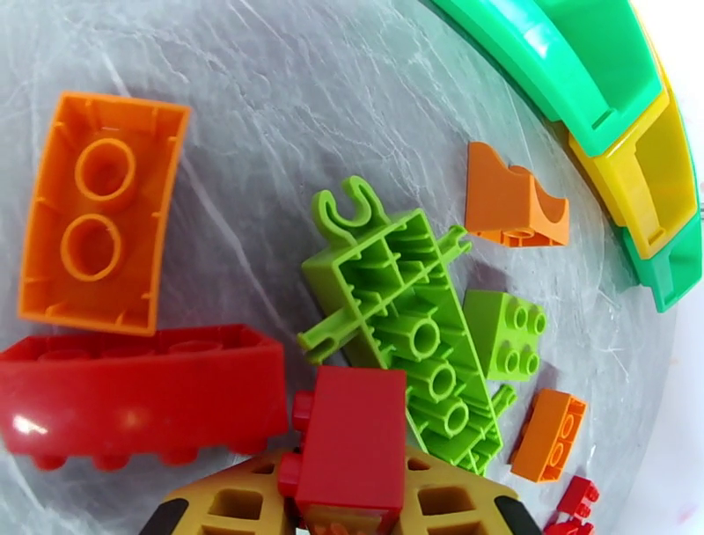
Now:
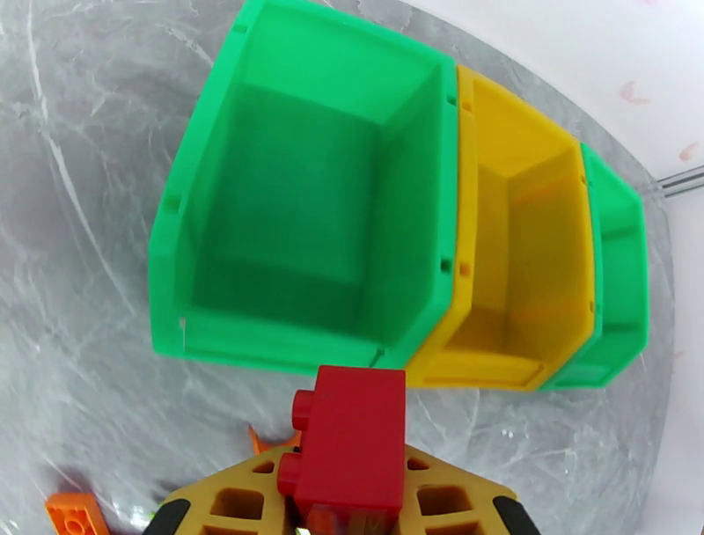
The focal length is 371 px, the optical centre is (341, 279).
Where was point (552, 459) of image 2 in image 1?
[621, 375]
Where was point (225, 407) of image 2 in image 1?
[449, 107]
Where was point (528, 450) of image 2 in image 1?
[616, 346]
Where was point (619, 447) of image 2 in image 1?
[641, 409]
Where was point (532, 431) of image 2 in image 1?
[620, 328]
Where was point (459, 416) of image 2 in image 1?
[594, 264]
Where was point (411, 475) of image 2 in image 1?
on the gripper
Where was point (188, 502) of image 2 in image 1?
on the gripper
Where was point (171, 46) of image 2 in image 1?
out of view
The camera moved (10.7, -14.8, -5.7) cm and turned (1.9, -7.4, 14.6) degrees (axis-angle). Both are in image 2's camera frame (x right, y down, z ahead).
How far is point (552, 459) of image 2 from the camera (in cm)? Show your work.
In image 1: (621, 375)
Lens distortion: too large to triangulate
Estimated depth ≈ 27.5 cm
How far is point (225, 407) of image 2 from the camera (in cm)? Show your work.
In image 1: (449, 107)
Lens distortion: too large to triangulate
Estimated depth ≈ 18.8 cm
